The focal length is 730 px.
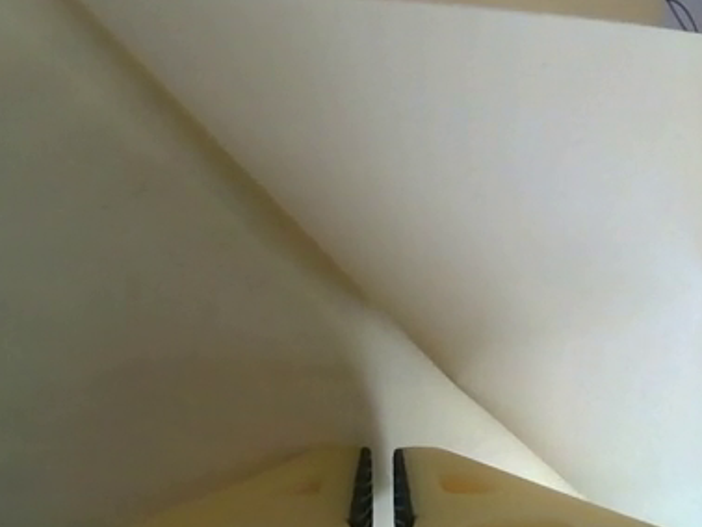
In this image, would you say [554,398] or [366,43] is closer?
[366,43]

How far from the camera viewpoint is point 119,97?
2.73 inches

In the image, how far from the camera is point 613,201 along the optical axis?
92 millimetres

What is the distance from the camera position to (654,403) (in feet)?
0.37

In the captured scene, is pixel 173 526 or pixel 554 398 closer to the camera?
pixel 173 526

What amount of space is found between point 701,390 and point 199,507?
0.08 m

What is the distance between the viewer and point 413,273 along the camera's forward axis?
0.09m

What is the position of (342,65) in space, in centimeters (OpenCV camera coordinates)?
(-0.1, -2.1, 7.7)

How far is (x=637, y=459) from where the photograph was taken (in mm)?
116

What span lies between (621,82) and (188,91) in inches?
2.05

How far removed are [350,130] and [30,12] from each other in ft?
0.11

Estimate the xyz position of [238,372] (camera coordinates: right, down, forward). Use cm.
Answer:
(-1.3, 1.2, 8.3)

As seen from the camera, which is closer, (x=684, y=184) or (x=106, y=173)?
(x=106, y=173)

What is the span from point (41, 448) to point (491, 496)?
0.05 metres

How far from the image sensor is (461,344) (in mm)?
96

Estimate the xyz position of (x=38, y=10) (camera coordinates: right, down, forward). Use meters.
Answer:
(-0.028, -0.023, 0.064)

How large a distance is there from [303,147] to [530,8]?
0.04 meters

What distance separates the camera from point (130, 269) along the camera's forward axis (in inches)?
2.94

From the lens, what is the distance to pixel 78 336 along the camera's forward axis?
75 millimetres

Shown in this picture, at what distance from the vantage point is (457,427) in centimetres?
10.1

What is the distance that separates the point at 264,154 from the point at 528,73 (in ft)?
0.11
